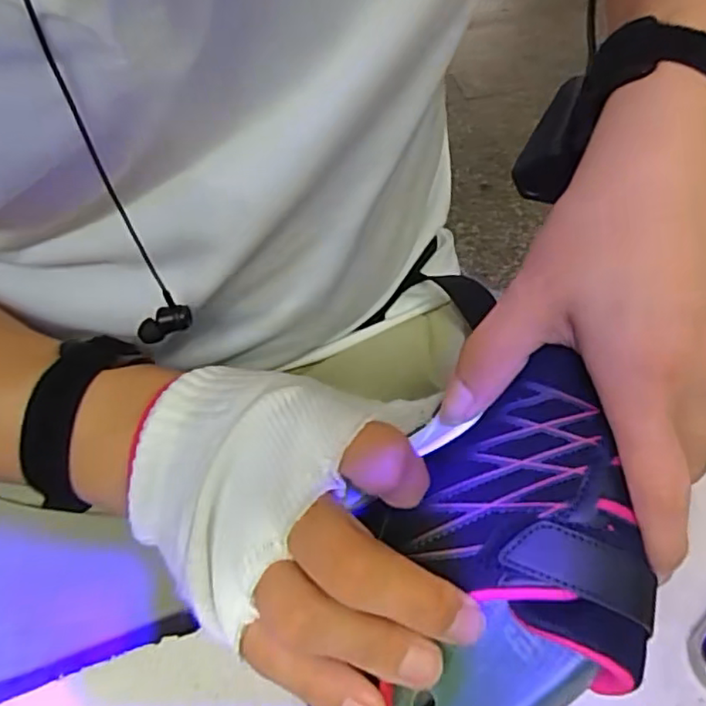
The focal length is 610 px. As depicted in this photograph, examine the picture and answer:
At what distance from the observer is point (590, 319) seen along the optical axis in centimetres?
22.3

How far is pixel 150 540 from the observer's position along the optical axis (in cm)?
28.0

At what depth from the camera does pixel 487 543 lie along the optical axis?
0.226 m

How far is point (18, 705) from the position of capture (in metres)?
0.277

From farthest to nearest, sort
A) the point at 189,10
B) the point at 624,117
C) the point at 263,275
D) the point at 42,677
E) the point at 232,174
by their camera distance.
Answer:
the point at 42,677
the point at 263,275
the point at 232,174
the point at 624,117
the point at 189,10

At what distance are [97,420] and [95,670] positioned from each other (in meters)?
0.104

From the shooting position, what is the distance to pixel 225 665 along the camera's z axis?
28.5 cm

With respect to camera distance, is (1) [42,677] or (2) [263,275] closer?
(2) [263,275]

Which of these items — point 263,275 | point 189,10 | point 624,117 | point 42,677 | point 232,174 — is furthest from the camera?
point 42,677

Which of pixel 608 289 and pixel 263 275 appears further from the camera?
pixel 263 275

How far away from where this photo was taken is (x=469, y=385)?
0.241 metres

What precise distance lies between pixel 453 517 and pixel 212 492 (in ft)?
0.290

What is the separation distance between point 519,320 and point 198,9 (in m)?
0.160

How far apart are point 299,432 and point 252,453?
1.8 centimetres

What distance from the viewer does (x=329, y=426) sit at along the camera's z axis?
223mm

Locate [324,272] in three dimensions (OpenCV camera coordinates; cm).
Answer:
(-1.6, -4.7, 35.1)

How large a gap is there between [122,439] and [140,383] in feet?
0.084

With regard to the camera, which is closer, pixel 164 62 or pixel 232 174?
pixel 164 62

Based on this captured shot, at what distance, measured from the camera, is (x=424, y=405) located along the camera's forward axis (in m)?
0.269

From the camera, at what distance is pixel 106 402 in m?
0.284

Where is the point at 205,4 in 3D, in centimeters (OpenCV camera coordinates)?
(-5.0, -12.0, 20.5)

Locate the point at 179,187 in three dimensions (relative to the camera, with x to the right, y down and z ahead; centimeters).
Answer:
(-7.9, -7.7, 28.2)

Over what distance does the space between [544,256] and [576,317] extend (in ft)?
0.093
